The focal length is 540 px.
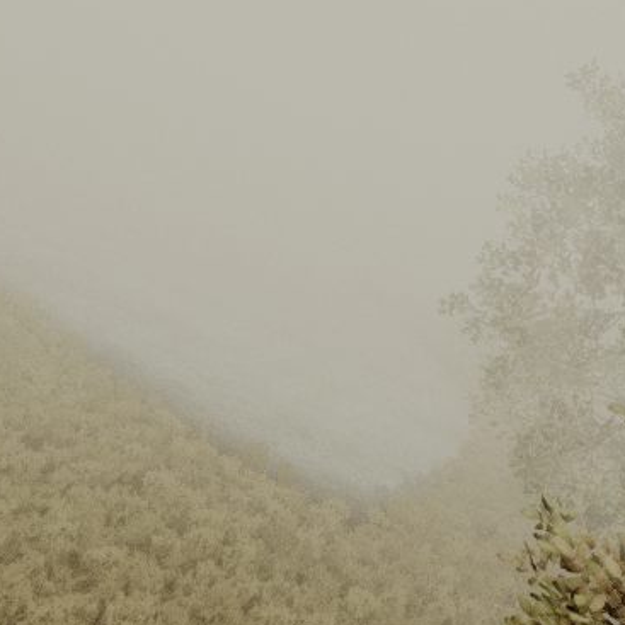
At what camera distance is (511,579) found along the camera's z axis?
446 inches

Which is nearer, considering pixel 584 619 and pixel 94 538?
pixel 584 619

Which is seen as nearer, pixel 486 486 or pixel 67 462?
pixel 67 462

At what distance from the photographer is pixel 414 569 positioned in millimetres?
10141

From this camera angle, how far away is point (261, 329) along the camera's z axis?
85.0 ft

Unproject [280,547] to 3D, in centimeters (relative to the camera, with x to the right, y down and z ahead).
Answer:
(-50, 394, 938)

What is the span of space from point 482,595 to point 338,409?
9.29 meters

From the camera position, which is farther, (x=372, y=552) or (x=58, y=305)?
(x=58, y=305)

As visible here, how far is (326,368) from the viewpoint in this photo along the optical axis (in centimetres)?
2397

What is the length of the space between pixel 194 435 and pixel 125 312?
8274mm

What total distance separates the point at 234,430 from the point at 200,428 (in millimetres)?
1007

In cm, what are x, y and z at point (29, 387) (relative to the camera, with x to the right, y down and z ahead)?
(-545, 144, 1122)

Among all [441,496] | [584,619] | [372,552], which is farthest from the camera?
[441,496]

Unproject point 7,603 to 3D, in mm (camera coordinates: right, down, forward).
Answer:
(-3457, 3332, 6719)

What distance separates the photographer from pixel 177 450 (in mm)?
10955

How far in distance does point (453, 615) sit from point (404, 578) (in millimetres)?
989

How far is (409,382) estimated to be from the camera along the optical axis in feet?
90.1

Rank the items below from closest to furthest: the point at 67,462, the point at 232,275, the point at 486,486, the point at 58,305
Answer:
the point at 67,462
the point at 486,486
the point at 58,305
the point at 232,275

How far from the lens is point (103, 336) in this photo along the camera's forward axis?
53.8ft

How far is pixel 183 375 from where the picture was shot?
16.1 meters
